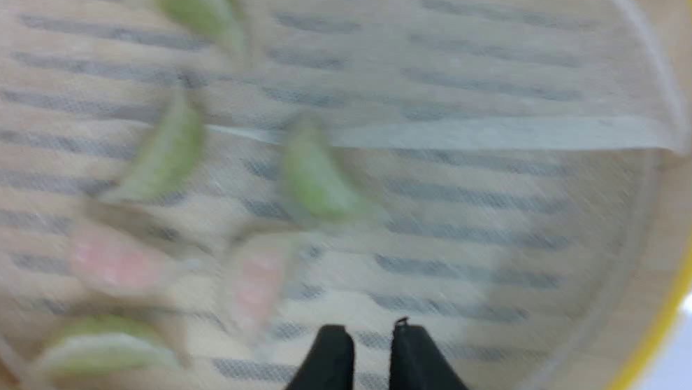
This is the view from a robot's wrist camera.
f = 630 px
Where along the depth axis is the point at column 321, row 248, counting from the camera (centimeters)? Answer in a sentence.
Answer: Relative to the camera, the point at column 321, row 248 sits at a depth of 21.4 cm.
Camera distance of the point at column 354, row 325 (centimeters)? Answer in a sentence.
Answer: The depth at the point at column 354, row 325 is 21.4 cm.
Measure the straight-line distance from the point at column 593, row 248 to the point at column 485, row 336. Report lengths in centimeters. Answer in a sentence.
Answer: As the crow flies, the point at column 593, row 248 to the point at column 485, row 336 is 4.9 cm.
Camera-to-point at column 549, row 103 range (centimeters)? Answer in a sentence.
Answer: The distance between the lens and the point at column 549, row 103 is 21.3 cm.
How far does the point at column 549, row 103 sit from the point at column 354, row 325 (centimeters)? Answer in a sentence.
Answer: The distance of the point at column 354, row 325 from the point at column 549, row 103 is about 10.0 cm.
From where this photo was taken, how far away is the point at column 441, row 38 (centimeters)? Answer in a sentence.
Answer: The point at column 441, row 38 has a depth from the camera of 22.6 cm.
Tell me the distance from the viewpoint to the point at column 593, row 248. Report lengths in centimeters. Answer in a sentence.
Answer: The depth of the point at column 593, row 248 is 21.9 cm.
What distance is the point at column 592, row 26 from the camera at (centimeters)? Answer in a sentence.
Answer: The depth of the point at column 592, row 26 is 22.0 cm.
